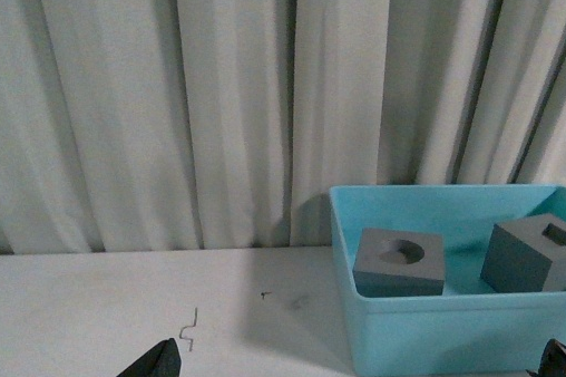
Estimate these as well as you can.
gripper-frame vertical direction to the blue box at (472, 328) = Down
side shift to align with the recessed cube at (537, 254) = Right by 23.6 cm
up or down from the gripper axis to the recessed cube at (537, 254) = Down
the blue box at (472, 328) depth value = 39.9 cm
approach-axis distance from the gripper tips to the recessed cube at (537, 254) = 33.3 cm
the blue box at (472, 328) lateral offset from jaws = Right by 13.8 cm
